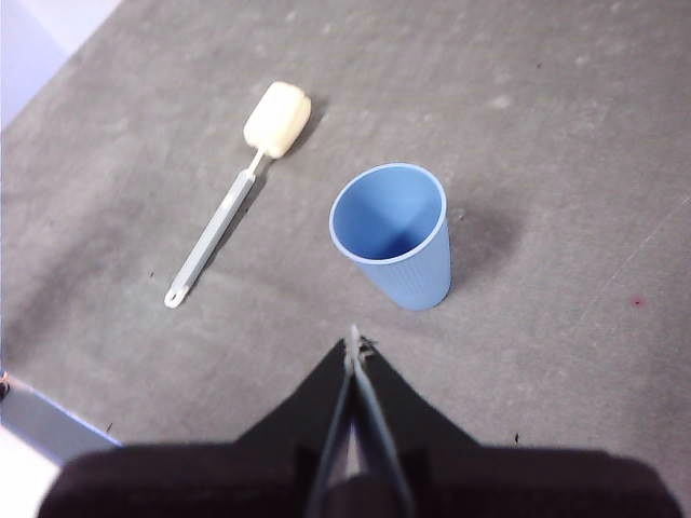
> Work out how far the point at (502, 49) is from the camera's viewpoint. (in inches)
20.8 inches
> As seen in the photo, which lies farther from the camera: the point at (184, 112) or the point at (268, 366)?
the point at (184, 112)
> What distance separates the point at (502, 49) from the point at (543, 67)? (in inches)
2.2 inches
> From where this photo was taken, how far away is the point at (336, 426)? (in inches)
3.7 inches
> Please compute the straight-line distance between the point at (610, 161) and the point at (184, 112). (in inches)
20.5 inches
